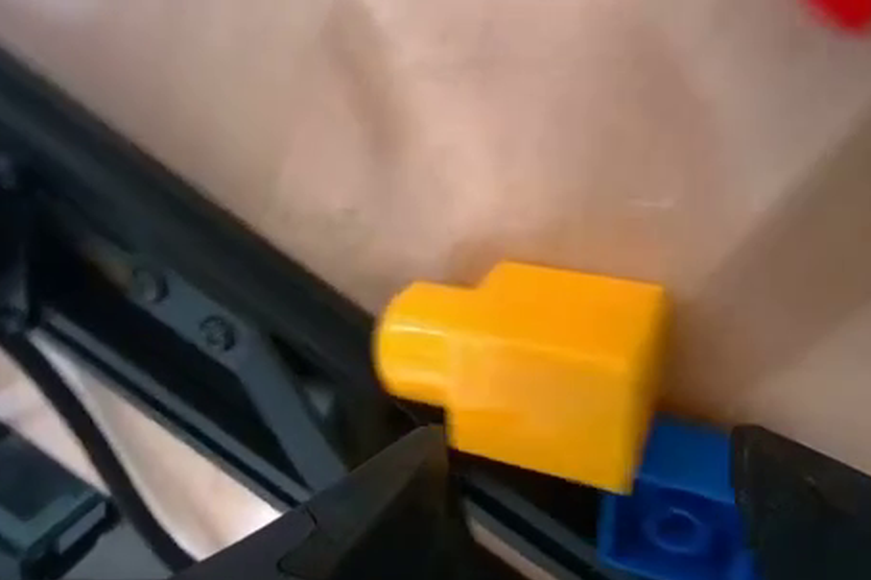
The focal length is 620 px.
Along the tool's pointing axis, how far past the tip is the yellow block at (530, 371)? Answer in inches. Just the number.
0.3

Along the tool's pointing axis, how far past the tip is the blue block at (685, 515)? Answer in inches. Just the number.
0.7

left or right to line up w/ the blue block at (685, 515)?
right

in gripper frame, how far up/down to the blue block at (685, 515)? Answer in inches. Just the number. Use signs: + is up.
-1.0

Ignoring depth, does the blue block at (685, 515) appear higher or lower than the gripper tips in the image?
lower

